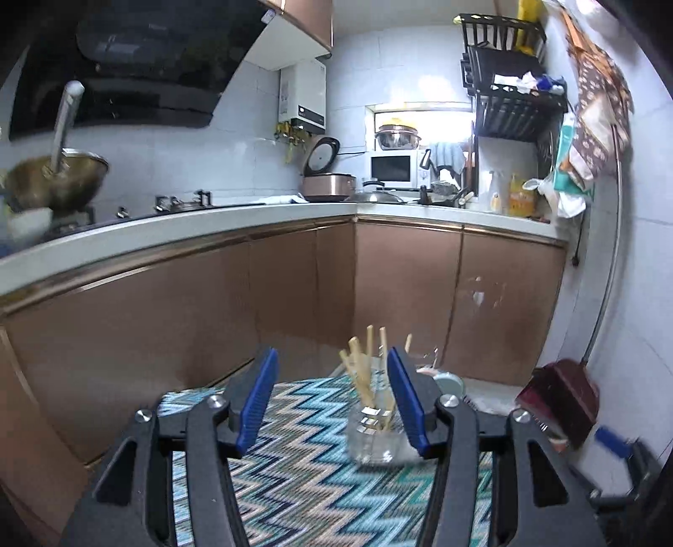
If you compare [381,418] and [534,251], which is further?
[534,251]

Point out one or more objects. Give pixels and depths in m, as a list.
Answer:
- zigzag cloth (303,475): 0.288 m

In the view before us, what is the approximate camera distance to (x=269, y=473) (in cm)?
28.5

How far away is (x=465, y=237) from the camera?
34.45 inches

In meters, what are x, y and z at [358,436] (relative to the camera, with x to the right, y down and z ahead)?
(0.032, 0.196, 0.288)

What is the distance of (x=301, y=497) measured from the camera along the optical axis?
0.825ft

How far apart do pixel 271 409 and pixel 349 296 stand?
0.755m

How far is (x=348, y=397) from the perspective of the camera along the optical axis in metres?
0.446

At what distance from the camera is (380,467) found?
0.299 metres

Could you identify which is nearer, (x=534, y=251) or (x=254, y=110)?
(x=534, y=251)

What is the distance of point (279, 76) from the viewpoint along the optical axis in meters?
1.167

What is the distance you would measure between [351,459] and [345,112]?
1.820m

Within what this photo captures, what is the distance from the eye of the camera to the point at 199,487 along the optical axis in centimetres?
4.2

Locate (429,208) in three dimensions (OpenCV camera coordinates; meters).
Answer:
(0.368, -0.287, 0.911)

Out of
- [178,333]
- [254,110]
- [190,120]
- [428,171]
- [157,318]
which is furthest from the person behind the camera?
[428,171]

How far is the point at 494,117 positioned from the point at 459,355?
1.116 m

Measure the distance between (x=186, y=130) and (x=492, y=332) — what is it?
1537 millimetres

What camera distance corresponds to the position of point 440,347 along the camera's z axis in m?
1.039
